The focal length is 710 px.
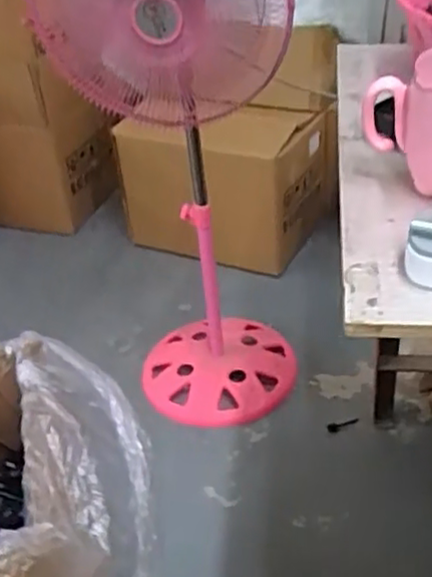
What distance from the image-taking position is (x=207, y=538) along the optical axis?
1118 mm

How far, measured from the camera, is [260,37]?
45.11 inches

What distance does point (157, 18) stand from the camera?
3.010ft

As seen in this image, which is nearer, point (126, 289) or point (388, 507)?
point (388, 507)

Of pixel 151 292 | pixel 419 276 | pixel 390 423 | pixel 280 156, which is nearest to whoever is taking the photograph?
pixel 419 276

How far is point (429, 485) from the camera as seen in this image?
1080mm

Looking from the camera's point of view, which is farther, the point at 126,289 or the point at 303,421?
the point at 126,289

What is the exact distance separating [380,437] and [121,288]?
756mm

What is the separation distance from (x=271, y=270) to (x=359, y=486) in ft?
2.302

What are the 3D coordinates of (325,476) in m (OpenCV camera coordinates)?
(0.186, 0.321, 1.179)

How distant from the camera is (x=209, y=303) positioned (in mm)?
1442

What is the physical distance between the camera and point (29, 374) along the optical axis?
0.798m

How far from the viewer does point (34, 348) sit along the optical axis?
0.839m

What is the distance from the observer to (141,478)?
2.769 ft

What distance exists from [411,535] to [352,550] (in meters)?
0.095

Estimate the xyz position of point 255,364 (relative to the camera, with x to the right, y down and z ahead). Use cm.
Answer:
(7.7, 15.0, 137.7)

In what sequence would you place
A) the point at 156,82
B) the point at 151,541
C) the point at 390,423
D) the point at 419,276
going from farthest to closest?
the point at 390,423
the point at 156,82
the point at 151,541
the point at 419,276

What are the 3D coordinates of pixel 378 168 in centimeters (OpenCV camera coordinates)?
(12.9, -9.5, 56.0)

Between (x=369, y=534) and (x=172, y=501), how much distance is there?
0.331 meters

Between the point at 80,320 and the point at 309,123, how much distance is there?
2.258 feet

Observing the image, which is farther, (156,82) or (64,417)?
(156,82)

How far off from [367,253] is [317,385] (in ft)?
3.033

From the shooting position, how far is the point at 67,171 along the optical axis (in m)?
1.822
